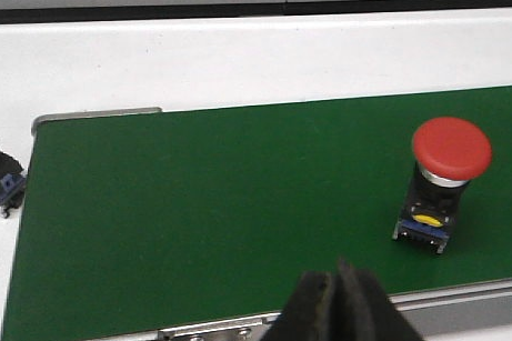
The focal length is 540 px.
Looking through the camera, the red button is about 10 inches away.
